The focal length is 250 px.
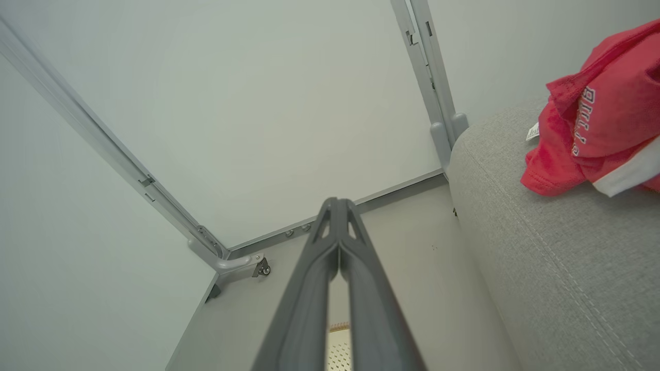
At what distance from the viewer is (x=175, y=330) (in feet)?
2.478

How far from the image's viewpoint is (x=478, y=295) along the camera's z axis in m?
0.541

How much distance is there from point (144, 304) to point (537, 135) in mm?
974

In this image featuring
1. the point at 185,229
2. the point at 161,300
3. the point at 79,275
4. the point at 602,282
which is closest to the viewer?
the point at 602,282

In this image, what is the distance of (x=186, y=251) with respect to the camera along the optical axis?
89.4 cm

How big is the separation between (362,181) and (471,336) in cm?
52.8

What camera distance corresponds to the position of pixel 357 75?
704mm

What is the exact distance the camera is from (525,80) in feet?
2.207

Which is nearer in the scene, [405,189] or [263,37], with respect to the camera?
[263,37]

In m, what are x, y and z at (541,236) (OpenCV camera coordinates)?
(0.211, 0.051, 0.244)

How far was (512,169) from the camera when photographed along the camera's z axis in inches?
12.45

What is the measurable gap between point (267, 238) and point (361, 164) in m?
0.516

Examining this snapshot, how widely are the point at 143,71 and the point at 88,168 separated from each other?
0.324 metres

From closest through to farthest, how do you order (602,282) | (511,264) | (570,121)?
(602,282) → (570,121) → (511,264)

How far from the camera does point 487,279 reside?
38.5cm

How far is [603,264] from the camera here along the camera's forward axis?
18.9 centimetres

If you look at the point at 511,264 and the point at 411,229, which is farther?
the point at 411,229

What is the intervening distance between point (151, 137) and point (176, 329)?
24.65 inches

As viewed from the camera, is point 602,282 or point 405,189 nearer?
point 602,282

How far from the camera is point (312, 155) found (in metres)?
0.843

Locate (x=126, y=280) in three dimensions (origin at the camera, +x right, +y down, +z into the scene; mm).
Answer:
(-567, 267, 686)

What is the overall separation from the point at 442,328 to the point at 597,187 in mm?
443

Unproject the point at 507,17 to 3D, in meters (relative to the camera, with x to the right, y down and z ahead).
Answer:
(0.446, -0.419, 0.603)
